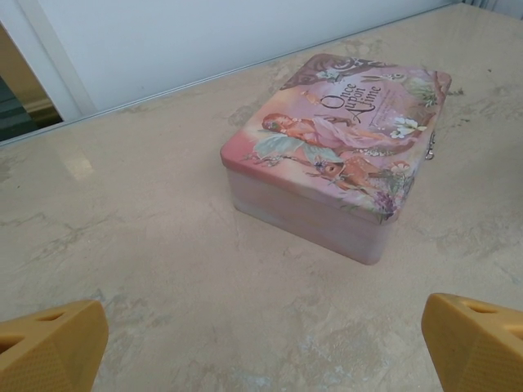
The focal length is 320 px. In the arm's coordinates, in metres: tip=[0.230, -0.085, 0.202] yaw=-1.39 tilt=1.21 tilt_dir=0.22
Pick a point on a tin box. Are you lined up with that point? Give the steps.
Tin box: at (327, 163)
Going straight down, the gripper lands: below the picture
Gap right in the picture ≈ 0.048 m
Gap up in the picture ≈ 0.184 m
Picture right, in the arm's axes = (cos(yaw), sin(yaw)) = (cos(-1.39), sin(-1.39)) = (0.180, -0.984)
Picture up, in the arm's axes = (-sin(yaw), cos(yaw)) = (0.984, 0.180)
Move = gap right · picture right + gap up · picture up = 0.048 · (0.180, -0.984) + 0.184 · (0.984, 0.180) = (0.190, -0.014) m
Target = tip + move = (0.230, -0.085) + (0.190, -0.014) = (0.420, -0.099) m
Distance to move = √(0.190² + (-0.014)²) = 0.191 m
Lined up (within 0.02 m)? 0.191 ≥ 0.02, so no
